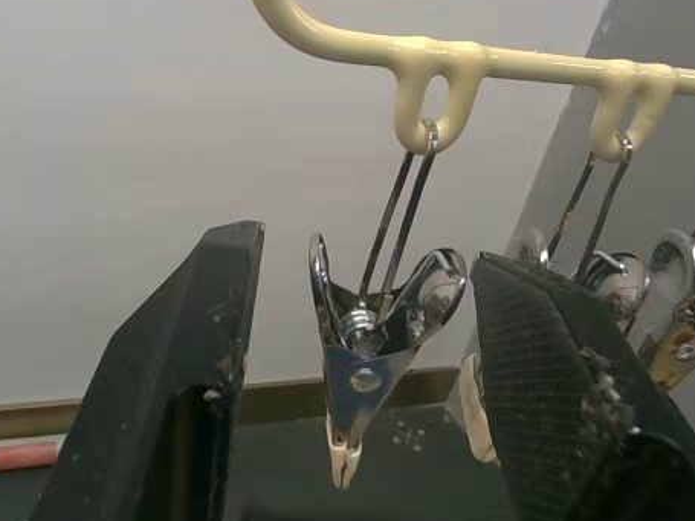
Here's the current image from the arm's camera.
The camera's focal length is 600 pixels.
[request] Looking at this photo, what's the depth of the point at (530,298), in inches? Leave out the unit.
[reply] 3.3
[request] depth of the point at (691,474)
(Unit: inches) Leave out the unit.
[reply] 2.5
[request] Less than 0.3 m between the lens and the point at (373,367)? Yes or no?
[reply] yes
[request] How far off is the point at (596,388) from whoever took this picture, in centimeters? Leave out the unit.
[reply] 6.8
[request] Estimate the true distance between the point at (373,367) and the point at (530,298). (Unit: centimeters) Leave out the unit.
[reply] 6.2
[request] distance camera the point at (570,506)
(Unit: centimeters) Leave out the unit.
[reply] 7.0
